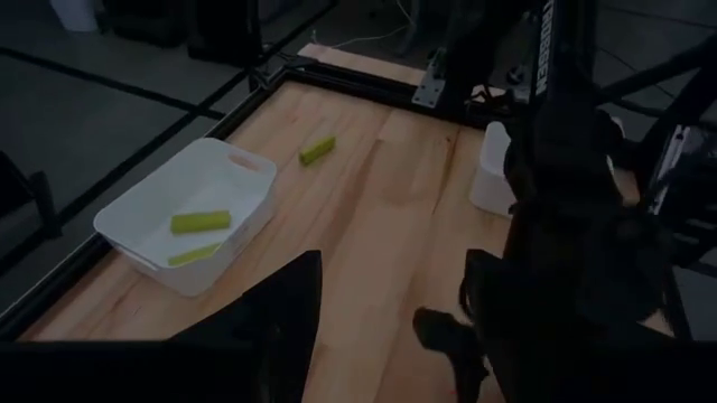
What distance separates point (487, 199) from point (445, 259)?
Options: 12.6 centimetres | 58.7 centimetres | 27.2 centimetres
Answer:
12.6 centimetres
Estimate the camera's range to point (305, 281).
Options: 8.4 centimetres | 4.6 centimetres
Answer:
8.4 centimetres
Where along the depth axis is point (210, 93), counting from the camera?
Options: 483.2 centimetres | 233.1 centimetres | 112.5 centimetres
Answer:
233.1 centimetres
